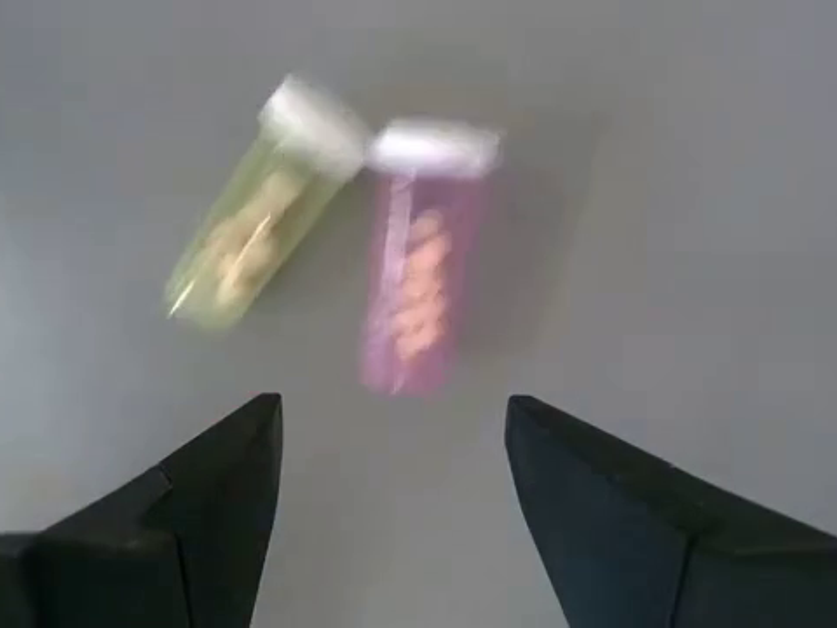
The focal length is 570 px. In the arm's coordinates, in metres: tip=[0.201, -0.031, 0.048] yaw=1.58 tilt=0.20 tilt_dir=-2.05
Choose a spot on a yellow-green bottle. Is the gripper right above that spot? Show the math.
Yellow-green bottle: pixel (253, 220)
Going straight down, the gripper lands at: (416, 332)
Gap right in the picture ≈ -0.044 m
Gap up in the picture ≈ 0.033 m
Picture right, in the arm's axes = (cos(yaw), sin(yaw)) = (cos(1.58), sin(1.58)) = (-0.009, 1.000)
Picture up, in the arm's axes = (-sin(yaw), cos(yaw)) = (-1.000, -0.009)
Move = gap right × picture right + gap up × picture up = -0.044 × (-0.009, 1.000) + 0.033 × (-1.000, -0.009) = (-0.033, -0.044) m
Target = tip + move = (0.201, -0.031) + (-0.033, -0.044) = (0.168, -0.075) m
Length of the move = √((-0.033)² + (-0.044)²) = 0.055 m
Lined up (within 0.02 m)? 0.055 ≥ 0.02, so no
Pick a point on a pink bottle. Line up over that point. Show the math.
Pink bottle: pixel (419, 278)
Going straight down, the gripper lands at: (416, 332)
Gap right in the picture ≈ 0.000 m
Gap up in the picture ≈ 0.016 m
Picture right, in the arm's axes = (cos(yaw), sin(yaw)) = (cos(1.58), sin(1.58)) = (-0.009, 1.000)
Picture up, in the arm's axes = (-sin(yaw), cos(yaw)) = (-1.000, -0.009)
Move = gap right × picture right + gap up × picture up = 0.000 × (-0.009, 1.000) + 0.016 × (-1.000, -0.009) = (-0.016, 0.000) m
Target = tip + move = (0.201, -0.031) + (-0.016, 0.000) = (0.185, -0.031) m
Length of the move = √((-0.016)² + 0.000²) = 0.016 m
Already lined up (within 0.02 m)? 0.016 < 0.02, so yes
